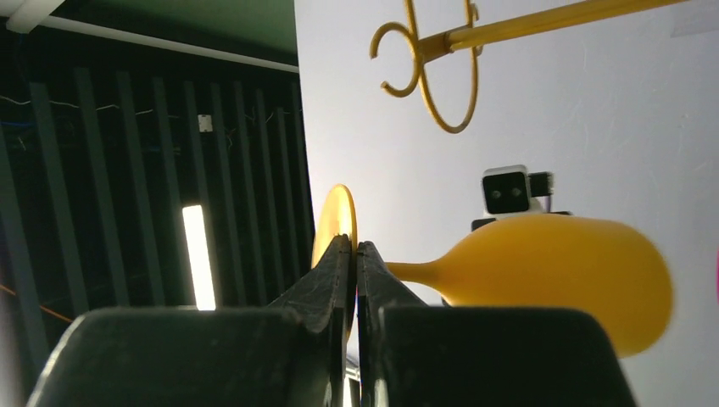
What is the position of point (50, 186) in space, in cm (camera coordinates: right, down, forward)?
(-118.6, -7.0, 138.1)

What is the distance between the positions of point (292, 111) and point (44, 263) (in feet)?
4.832

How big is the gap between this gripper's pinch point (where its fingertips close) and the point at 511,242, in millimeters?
71

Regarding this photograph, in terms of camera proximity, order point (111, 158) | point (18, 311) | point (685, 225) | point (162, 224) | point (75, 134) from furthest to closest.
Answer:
1. point (162, 224)
2. point (111, 158)
3. point (75, 134)
4. point (18, 311)
5. point (685, 225)

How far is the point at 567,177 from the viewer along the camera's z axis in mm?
637

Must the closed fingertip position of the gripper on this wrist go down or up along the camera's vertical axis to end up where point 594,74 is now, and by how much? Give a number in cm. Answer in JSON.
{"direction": "up", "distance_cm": 22.8}

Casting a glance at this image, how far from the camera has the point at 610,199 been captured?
0.606m

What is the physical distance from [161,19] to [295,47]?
0.705 meters

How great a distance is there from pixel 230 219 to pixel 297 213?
0.478 m

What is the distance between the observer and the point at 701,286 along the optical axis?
1.837 ft

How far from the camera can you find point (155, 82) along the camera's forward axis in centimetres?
166.3

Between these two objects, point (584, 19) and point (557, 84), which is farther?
point (557, 84)

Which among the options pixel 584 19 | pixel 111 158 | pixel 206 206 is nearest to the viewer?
pixel 584 19

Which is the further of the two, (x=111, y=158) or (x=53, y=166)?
(x=111, y=158)

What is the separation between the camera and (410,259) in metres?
0.849

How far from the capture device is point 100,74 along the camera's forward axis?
1.508 meters

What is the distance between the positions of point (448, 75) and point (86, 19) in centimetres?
140.6

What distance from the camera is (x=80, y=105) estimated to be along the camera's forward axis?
1.449 meters

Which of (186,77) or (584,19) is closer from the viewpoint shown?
(584,19)

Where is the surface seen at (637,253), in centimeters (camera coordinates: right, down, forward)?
(11.9, 2.1, 15.6)

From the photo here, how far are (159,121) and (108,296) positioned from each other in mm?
807

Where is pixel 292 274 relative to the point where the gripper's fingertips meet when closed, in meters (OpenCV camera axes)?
(-0.442, 0.434, 2.224)

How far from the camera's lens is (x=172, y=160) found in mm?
1731

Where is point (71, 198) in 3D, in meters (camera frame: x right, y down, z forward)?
(-1.169, -0.023, 1.461)

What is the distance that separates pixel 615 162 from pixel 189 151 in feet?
5.834

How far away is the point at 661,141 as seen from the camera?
555mm

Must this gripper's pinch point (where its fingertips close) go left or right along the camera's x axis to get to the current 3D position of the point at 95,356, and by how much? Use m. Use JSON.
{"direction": "left", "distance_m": 0.020}
